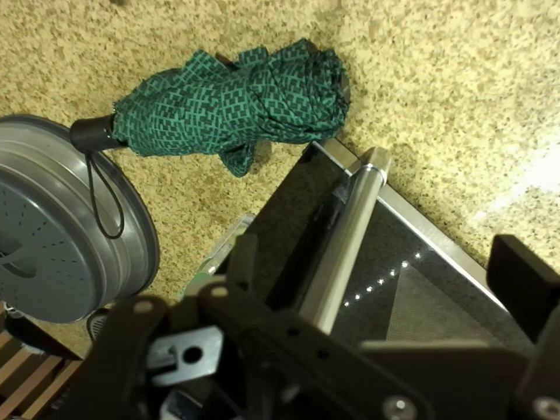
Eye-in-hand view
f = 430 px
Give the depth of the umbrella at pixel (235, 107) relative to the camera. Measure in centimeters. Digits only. 31.4
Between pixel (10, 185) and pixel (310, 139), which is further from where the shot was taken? pixel (10, 185)
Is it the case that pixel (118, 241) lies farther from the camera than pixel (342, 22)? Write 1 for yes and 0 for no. 1
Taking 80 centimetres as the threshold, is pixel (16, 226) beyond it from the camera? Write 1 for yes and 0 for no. 0
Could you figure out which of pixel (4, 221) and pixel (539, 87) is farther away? pixel (4, 221)
